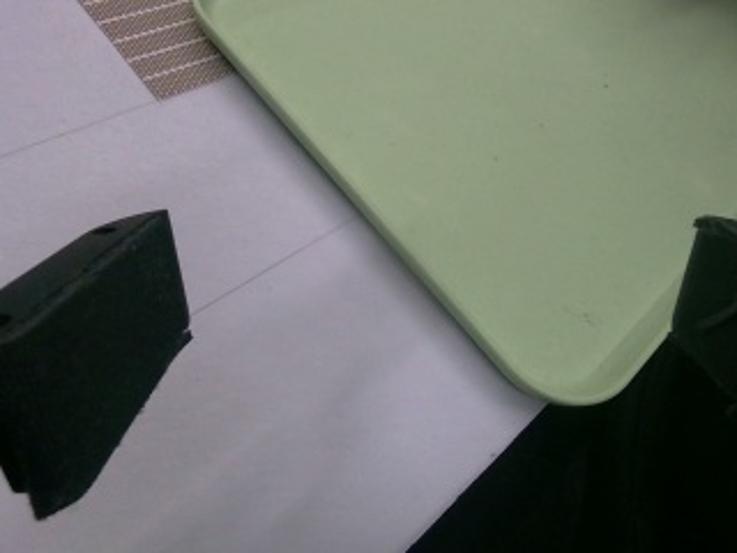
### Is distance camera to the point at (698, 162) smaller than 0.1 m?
No

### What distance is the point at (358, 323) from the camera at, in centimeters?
19.1 cm, roughly.

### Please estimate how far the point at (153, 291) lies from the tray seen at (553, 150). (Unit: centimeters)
Around 22.2 cm.

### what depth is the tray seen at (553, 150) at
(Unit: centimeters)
I'd say 24.9 cm.

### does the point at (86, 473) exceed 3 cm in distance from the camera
Yes

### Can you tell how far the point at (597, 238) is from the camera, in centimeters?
Close to 23.0 cm.

